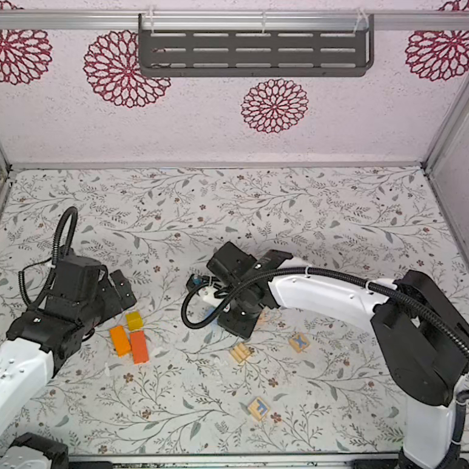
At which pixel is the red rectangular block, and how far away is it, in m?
(137, 339), 0.921 m
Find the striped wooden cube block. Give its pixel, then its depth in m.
(238, 352), 0.893 m
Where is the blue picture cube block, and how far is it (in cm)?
(258, 408), 82.4 cm
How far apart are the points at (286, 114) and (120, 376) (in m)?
0.745
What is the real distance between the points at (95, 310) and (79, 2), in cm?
63.3
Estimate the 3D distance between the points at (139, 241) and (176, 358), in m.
0.302
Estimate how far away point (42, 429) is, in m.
0.812
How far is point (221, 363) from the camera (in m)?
0.894
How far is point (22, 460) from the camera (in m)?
0.614
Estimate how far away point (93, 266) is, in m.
0.663
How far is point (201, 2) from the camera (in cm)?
94.1
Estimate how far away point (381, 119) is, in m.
1.170
